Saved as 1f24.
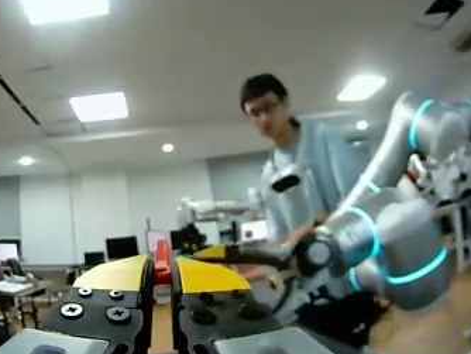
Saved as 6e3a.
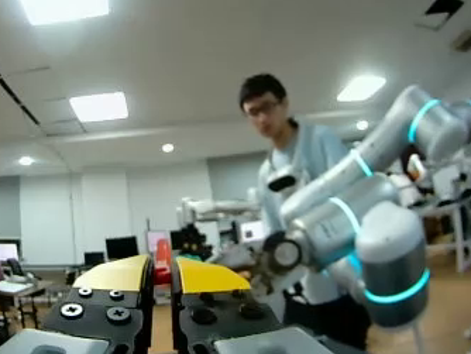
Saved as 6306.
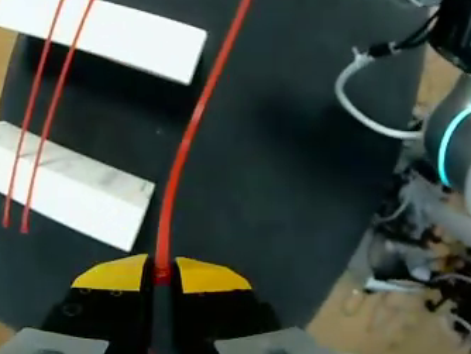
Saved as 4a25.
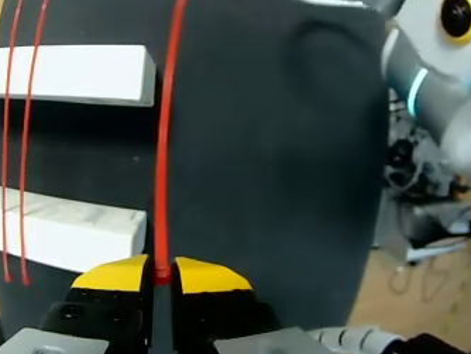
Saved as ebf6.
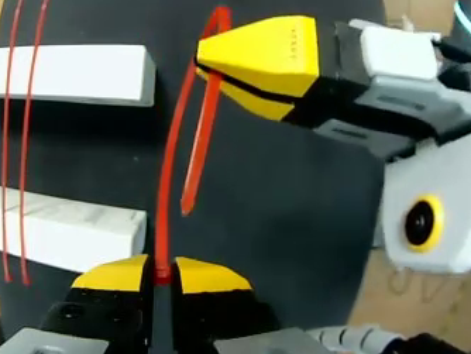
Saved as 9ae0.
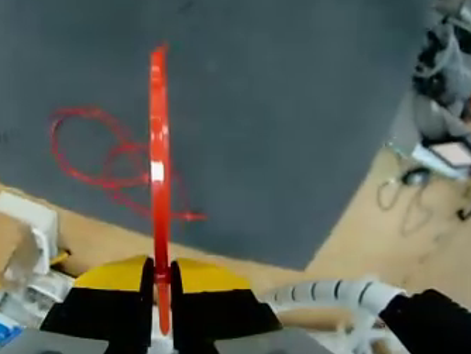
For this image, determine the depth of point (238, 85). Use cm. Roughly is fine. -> 35
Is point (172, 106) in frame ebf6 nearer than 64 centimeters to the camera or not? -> Yes
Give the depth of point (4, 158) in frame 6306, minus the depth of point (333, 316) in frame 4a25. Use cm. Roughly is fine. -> -22
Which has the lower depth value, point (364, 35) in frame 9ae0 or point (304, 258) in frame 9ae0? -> point (364, 35) in frame 9ae0
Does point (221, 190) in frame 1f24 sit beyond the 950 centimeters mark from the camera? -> No
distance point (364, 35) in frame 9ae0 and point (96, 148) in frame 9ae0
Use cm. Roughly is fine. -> 39
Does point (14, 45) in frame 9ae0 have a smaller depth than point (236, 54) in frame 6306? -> Yes
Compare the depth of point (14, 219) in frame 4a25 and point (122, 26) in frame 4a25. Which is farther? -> point (122, 26) in frame 4a25
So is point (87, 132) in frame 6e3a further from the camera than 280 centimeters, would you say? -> Yes
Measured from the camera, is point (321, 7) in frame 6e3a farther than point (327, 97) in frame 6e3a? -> No
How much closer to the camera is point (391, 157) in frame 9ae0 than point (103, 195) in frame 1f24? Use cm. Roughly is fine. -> 323
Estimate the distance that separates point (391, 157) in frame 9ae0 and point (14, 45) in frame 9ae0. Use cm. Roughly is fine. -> 153
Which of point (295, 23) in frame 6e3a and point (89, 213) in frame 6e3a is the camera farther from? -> point (89, 213) in frame 6e3a
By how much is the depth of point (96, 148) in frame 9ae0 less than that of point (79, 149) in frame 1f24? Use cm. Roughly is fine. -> 349
